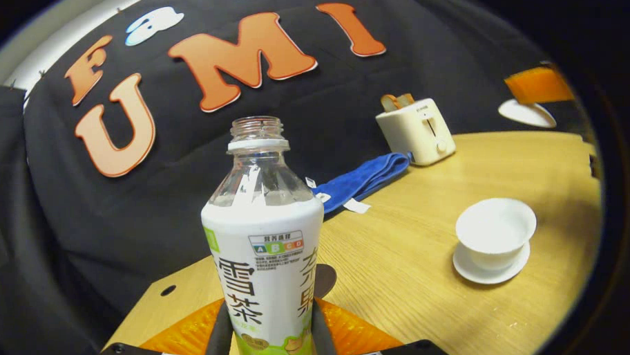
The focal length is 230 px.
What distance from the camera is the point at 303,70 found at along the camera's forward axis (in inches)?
22.01

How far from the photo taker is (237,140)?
0.323 ft

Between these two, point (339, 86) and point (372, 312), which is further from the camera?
point (339, 86)

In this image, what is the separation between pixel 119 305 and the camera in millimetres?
395

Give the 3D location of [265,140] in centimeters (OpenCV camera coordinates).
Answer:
(-2.2, -2.0, 10.0)

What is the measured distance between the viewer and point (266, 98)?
56.4 cm

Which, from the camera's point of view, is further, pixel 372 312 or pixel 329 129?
pixel 329 129

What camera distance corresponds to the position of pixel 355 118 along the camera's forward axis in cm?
60.8

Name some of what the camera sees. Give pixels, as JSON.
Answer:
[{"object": "open teacup", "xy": [494, 232]}]

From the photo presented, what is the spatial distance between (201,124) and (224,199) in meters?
0.532

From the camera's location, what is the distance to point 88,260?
37.7cm

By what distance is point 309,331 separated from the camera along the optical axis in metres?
0.107

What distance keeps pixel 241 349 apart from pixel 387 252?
255 mm

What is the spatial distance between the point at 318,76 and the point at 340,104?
0.108 m

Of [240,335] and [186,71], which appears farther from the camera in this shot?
[186,71]

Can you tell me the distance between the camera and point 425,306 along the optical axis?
6.83 inches

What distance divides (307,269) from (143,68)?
71.8 centimetres

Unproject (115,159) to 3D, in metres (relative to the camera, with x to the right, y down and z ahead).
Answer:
(-0.559, -0.085, 0.443)
